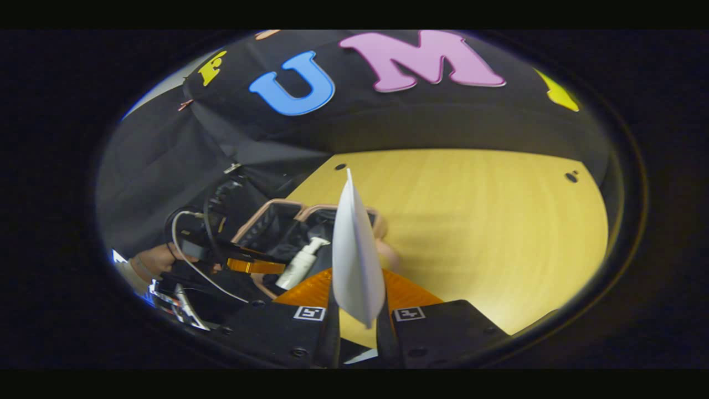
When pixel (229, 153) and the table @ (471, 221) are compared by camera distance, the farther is pixel (229, 153).
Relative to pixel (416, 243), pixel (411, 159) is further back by 21.4 centimeters.
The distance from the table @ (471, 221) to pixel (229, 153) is 103.8 centimeters.
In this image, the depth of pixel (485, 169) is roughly 38.7 centimeters.
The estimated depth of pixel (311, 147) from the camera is 74.3 centimeters.
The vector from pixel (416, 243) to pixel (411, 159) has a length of 36.8 centimeters.
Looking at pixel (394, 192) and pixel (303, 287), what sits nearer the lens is pixel (303, 287).
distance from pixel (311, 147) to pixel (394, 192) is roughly 51.9 centimeters
